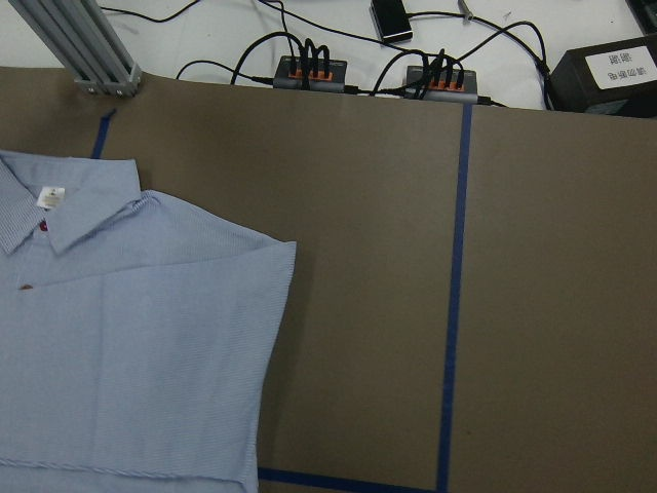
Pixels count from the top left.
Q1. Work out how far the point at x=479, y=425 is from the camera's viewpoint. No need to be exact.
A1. About 431 mm.

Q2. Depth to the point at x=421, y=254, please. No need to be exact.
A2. About 479 mm.

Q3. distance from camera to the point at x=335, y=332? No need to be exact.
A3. About 459 mm.

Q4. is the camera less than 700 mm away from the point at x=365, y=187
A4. Yes.

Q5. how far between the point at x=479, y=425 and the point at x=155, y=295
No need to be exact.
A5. About 334 mm.

